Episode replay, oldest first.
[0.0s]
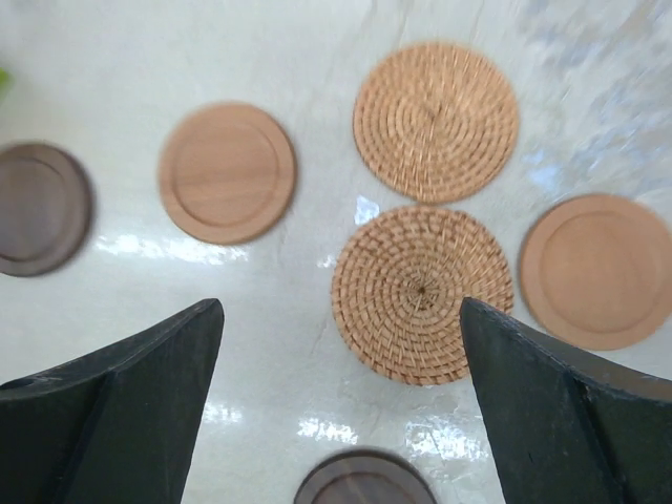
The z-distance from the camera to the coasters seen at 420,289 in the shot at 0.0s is 0.247 m.
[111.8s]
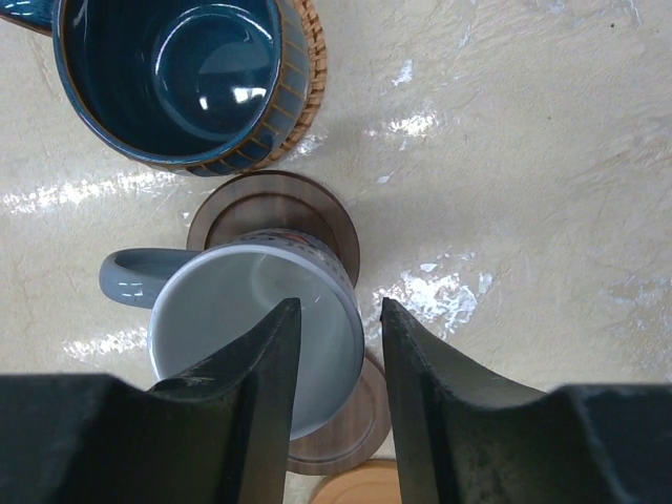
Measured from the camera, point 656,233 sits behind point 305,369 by 0.058 m.
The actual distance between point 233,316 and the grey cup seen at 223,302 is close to 0.011 m.
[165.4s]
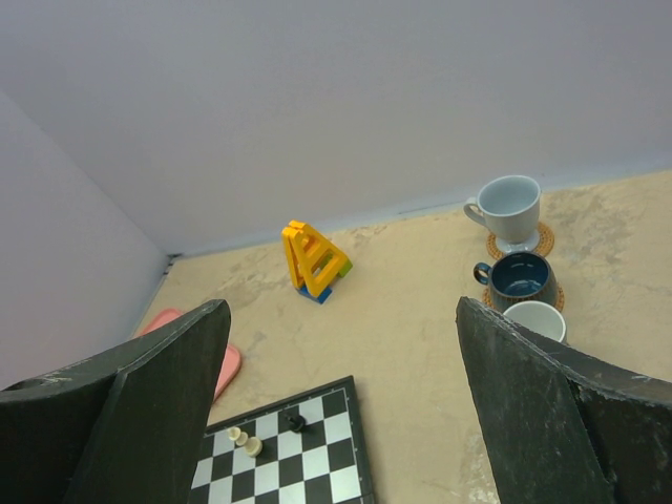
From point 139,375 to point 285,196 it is 0.799 m.
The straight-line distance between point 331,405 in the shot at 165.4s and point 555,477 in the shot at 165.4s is 0.522 m.
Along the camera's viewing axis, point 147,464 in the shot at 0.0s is 0.093 m out.
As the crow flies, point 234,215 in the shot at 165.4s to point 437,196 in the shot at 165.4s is 0.450 m.
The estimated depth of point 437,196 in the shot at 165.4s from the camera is 0.796 m.
